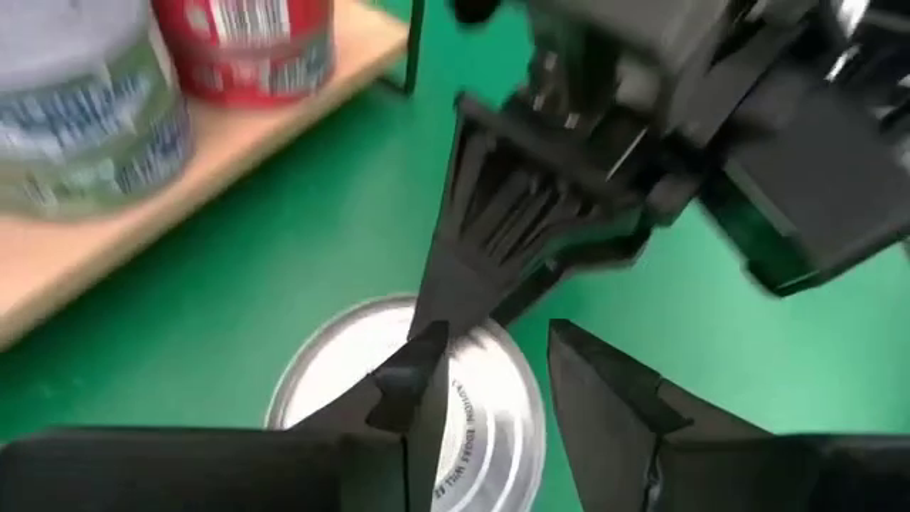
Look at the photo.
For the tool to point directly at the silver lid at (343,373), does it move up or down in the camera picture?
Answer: Down
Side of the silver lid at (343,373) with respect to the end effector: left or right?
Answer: Left
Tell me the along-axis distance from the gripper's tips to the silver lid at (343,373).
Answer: 29 mm
